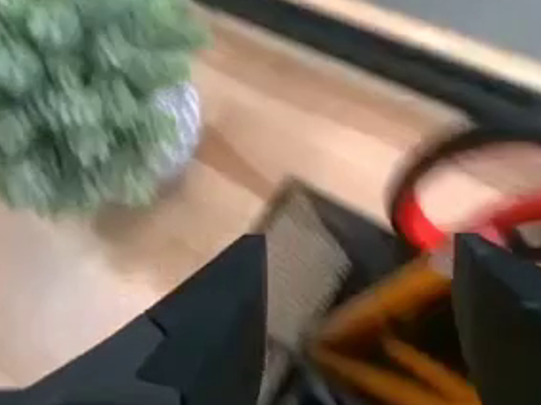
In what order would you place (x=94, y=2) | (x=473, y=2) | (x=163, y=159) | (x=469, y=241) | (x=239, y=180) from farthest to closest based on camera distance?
(x=473, y=2) > (x=239, y=180) > (x=163, y=159) > (x=94, y=2) > (x=469, y=241)

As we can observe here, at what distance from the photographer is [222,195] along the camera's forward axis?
13.97 inches

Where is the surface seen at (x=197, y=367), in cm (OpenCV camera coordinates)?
(-0.7, 1.6, 6.3)

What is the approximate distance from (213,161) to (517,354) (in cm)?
29.8

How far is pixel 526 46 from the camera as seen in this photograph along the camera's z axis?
1.273m

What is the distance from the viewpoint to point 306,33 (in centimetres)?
37.1

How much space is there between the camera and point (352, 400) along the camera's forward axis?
0.880 ft

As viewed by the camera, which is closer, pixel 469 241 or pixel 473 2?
pixel 469 241

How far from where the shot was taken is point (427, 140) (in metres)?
0.323

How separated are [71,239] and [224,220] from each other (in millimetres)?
99

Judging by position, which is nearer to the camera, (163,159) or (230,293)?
(230,293)

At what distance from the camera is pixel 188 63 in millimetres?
301

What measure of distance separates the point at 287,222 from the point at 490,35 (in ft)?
4.116

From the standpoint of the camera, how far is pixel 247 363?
86 millimetres

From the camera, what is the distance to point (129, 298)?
13.72 inches

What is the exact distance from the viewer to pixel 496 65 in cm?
30.9

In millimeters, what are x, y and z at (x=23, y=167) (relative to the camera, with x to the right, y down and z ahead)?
(-108, -16, 278)

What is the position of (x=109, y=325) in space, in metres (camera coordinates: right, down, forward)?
(-0.086, 0.066, 0.345)

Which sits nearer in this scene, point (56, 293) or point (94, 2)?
point (94, 2)

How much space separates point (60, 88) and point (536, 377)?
9.51 inches

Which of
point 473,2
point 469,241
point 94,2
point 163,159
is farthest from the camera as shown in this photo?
point 473,2

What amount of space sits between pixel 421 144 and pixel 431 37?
6.2 cm

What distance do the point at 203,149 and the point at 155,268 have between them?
0.246 feet
